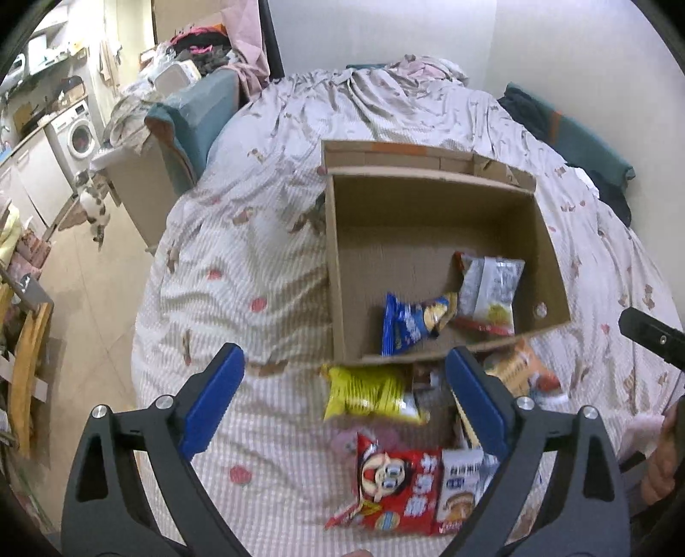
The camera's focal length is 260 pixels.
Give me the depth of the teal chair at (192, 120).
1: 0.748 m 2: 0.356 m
2
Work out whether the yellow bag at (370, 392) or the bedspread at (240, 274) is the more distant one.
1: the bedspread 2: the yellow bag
1
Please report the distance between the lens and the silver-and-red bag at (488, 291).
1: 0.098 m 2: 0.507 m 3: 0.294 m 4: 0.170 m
3
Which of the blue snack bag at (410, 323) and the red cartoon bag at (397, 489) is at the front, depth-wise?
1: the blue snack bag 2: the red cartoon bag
2
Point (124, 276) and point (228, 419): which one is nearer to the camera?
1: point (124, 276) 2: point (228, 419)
2
